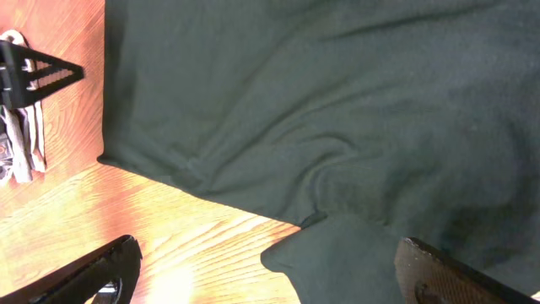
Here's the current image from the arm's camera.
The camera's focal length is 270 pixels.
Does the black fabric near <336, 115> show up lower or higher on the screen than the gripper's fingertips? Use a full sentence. In the 2D image, the black fabric near <336, 115> appears higher than the gripper's fingertips.
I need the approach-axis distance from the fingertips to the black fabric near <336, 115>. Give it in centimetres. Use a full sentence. Depth-wise, along the approach, the black fabric near <336, 115> lies in front of the fingers by 19.6 centimetres.
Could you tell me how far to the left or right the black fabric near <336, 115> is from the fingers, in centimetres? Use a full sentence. For the fingers to line up with the black fabric near <336, 115>, the hand should shift 6.8 centimetres right.
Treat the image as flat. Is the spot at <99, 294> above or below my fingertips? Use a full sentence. The spot at <99, 294> appears below the fingertips in the image.
